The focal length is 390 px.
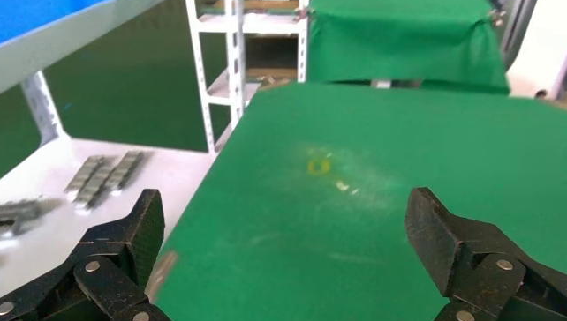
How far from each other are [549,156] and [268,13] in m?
1.241

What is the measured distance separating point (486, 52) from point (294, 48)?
975mm

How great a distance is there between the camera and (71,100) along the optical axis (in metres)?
2.376

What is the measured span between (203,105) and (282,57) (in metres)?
0.476

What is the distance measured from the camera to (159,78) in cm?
262.9

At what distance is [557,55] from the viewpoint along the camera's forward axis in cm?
167.9

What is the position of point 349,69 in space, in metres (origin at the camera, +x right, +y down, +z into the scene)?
(0.231, -0.324, 1.398)

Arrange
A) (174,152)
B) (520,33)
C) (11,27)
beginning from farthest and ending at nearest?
(520,33), (174,152), (11,27)

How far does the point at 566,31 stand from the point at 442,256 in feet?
6.308

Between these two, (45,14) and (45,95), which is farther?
(45,95)

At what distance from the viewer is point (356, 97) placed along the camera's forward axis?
749 mm

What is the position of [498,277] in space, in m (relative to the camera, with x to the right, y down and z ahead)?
(0.056, 0.031, 0.103)

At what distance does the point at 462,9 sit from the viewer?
1.282m

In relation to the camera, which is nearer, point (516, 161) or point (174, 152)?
point (516, 161)

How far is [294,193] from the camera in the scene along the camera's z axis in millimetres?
527

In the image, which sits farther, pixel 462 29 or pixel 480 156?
pixel 462 29

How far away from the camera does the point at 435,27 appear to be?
1.241 m

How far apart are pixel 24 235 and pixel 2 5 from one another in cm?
50.6

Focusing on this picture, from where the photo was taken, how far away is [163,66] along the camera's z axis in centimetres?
277.1

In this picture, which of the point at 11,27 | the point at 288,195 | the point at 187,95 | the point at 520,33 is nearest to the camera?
the point at 11,27

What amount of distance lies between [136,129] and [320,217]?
186.4 cm

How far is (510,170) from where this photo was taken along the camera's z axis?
1.888ft

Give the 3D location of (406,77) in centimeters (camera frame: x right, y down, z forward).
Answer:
(42.2, -28.7, 136.7)
